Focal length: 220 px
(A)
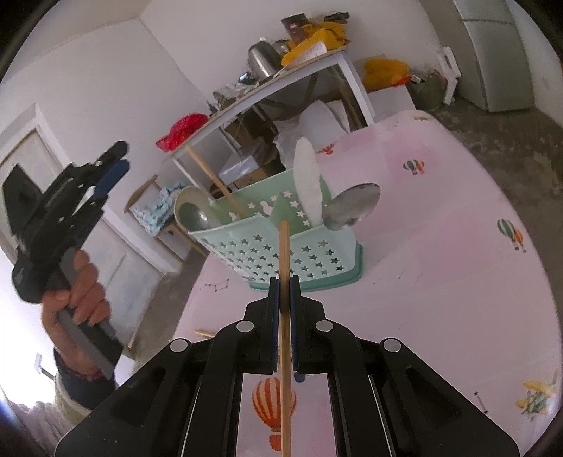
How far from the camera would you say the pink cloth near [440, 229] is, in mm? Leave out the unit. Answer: 227
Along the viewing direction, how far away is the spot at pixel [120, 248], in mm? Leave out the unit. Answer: 1405
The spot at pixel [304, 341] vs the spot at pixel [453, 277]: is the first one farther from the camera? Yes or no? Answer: No
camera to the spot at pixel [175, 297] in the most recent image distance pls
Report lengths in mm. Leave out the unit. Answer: 1362
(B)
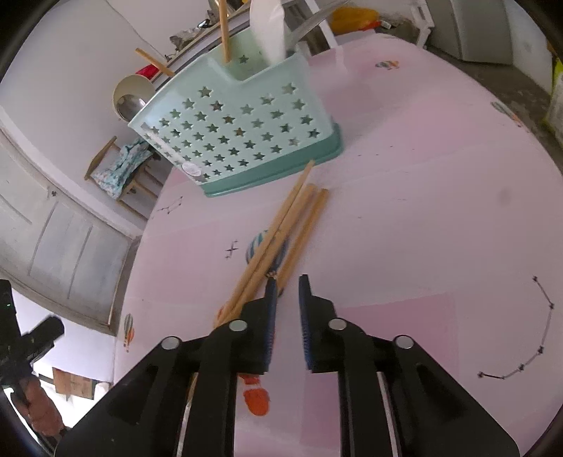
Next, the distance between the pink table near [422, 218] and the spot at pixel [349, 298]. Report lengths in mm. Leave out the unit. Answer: 77
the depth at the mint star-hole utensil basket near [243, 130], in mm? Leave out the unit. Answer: 176
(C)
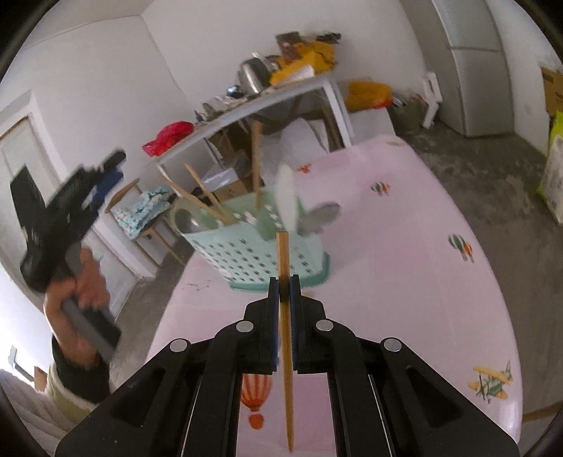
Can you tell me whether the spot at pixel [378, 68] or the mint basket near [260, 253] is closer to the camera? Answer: mint basket near [260, 253]
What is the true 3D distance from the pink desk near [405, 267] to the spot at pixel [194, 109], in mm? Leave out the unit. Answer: 2603
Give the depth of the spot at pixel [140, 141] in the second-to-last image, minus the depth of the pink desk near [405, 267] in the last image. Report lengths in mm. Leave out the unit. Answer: 785
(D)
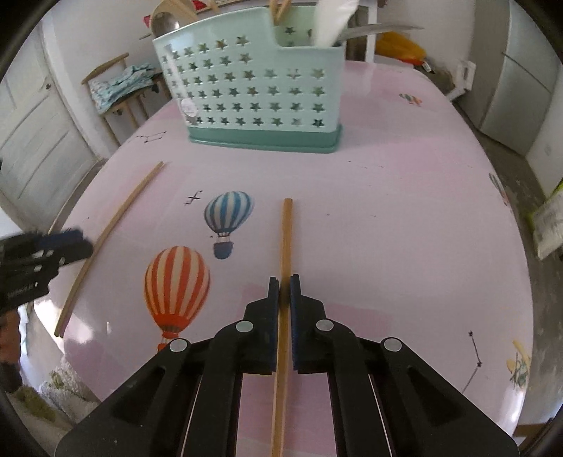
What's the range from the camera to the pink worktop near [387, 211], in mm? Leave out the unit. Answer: 162
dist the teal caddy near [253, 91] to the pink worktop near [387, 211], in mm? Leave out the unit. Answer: 155
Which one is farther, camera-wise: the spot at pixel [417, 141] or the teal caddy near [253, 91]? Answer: spot at pixel [417, 141]
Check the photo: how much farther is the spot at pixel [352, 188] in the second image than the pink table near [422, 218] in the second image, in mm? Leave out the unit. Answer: 41
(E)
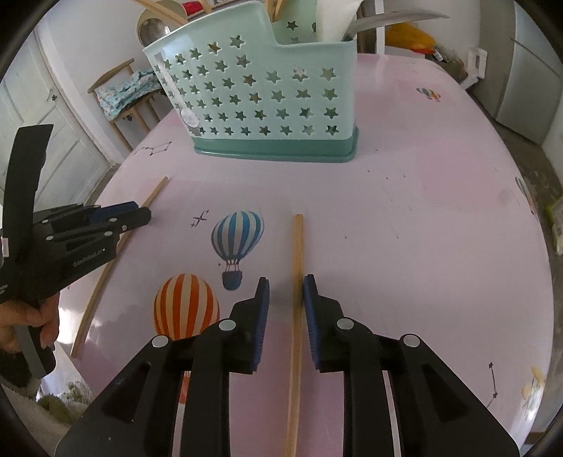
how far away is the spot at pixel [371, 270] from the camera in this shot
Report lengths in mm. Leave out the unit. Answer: 129
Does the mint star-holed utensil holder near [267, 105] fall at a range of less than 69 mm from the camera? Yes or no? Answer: No
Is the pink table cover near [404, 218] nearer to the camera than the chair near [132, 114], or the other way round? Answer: pink table cover
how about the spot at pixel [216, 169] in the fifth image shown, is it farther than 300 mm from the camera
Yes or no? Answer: No
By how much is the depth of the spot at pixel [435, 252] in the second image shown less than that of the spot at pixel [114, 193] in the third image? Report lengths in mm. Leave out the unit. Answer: 1118
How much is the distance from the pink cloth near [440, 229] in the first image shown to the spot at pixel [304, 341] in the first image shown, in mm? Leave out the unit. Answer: 248
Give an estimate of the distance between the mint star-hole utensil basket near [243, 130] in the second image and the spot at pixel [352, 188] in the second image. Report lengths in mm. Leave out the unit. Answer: 109
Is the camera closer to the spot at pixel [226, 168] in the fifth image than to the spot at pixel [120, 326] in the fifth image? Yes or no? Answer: No
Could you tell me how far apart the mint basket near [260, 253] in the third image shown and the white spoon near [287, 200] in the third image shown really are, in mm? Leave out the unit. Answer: 82
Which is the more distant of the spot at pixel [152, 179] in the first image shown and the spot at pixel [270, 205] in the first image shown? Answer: spot at pixel [152, 179] in the first image shown
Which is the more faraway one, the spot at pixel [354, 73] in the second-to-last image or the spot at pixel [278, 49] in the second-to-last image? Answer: spot at pixel [354, 73] in the second-to-last image
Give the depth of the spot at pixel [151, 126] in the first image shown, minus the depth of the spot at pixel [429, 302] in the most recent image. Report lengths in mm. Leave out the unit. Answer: 1383
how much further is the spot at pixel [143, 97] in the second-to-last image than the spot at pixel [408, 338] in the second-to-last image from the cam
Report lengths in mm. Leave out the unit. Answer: 1060
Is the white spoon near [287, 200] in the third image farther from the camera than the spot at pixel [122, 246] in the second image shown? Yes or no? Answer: No
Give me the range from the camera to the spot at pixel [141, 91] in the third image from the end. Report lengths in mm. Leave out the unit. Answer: 1422
